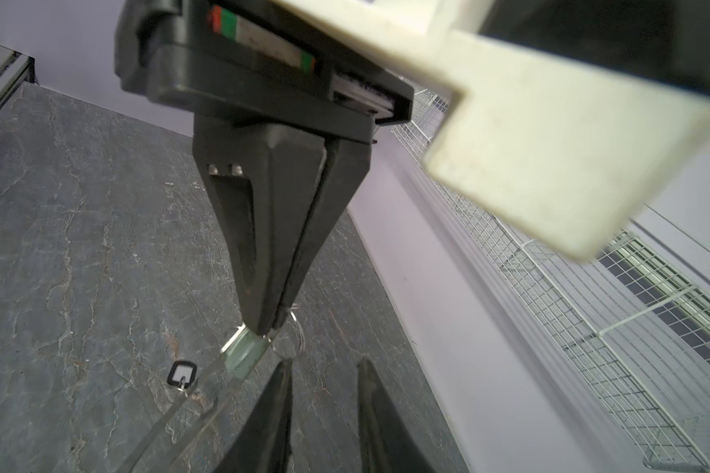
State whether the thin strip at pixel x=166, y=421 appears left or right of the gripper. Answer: left
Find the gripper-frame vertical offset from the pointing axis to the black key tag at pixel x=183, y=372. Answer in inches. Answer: 8.1 inches down
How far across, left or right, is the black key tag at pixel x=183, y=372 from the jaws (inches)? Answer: 6.5 inches left
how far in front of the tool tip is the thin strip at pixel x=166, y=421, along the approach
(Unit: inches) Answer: about 4.0 inches
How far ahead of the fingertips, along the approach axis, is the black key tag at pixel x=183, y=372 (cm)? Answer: about 15.1 centimeters
